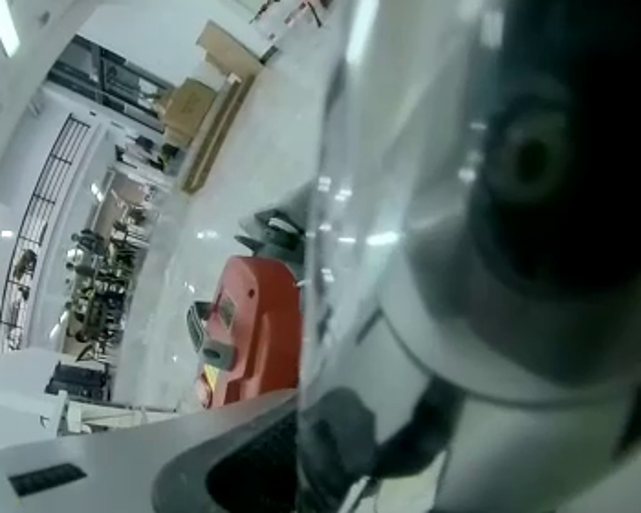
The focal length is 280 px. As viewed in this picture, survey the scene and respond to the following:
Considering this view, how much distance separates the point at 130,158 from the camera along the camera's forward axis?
6898 mm

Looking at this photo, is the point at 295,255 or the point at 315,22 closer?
the point at 295,255

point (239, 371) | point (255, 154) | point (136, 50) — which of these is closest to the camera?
point (239, 371)

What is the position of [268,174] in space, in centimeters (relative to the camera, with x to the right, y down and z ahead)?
(-33.2, -51.1, 170.7)

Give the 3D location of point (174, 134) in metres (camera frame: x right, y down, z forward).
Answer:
(-2.592, -2.134, 4.448)

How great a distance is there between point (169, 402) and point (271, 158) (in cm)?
205.6

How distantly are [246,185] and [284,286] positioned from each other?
5.875 feet

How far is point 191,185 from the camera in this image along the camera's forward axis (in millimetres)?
3519

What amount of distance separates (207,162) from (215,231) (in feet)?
5.503

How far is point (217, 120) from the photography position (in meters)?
3.647

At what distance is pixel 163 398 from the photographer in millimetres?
2141

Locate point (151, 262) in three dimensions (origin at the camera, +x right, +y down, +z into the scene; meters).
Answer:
(-2.368, 0.083, 3.609)

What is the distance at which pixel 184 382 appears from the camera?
1800 millimetres

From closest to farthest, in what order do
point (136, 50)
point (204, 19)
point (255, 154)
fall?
point (255, 154)
point (204, 19)
point (136, 50)

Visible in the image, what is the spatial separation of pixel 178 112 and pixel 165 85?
4.829 ft

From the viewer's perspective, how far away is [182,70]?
164.58 inches

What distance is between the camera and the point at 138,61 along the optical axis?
160.38 inches

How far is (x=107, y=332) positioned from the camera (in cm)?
470.8

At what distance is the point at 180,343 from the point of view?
6.913 feet

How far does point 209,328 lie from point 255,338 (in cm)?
11.7

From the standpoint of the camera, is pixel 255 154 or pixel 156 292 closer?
pixel 255 154

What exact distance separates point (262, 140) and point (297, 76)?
631 millimetres

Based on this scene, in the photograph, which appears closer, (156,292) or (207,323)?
(207,323)
